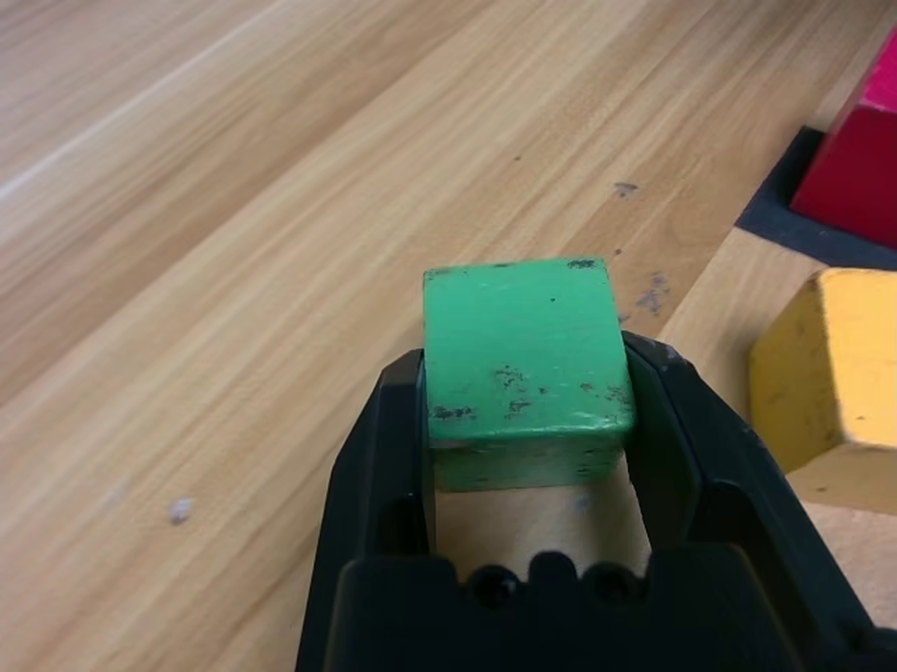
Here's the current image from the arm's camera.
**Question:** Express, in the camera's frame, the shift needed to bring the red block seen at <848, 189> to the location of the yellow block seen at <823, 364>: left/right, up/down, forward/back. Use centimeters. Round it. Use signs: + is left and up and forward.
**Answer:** [4, -5, -5]

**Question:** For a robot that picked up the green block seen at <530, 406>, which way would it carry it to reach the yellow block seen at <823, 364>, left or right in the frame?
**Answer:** right

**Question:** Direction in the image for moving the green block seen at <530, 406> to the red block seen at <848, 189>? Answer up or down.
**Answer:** up

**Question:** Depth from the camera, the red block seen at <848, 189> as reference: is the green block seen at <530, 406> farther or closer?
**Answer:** closer

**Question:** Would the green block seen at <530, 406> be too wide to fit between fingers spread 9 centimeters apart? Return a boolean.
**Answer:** False

